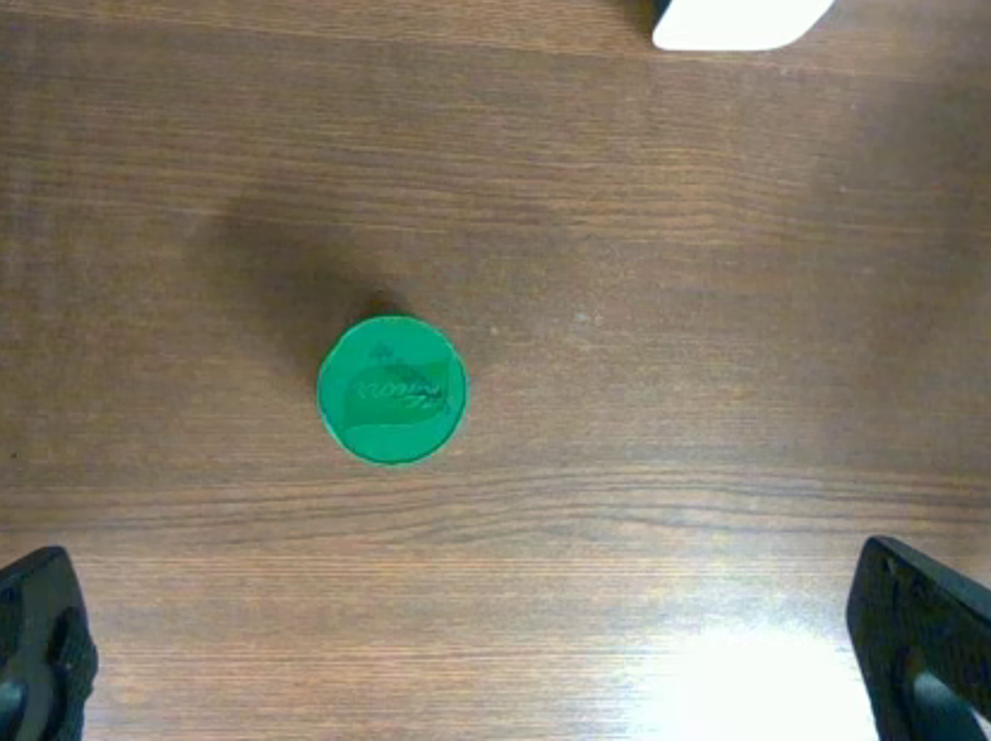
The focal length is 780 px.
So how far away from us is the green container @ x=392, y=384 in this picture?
It's 34.0 centimeters away.

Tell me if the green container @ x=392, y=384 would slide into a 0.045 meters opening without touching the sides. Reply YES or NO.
NO.

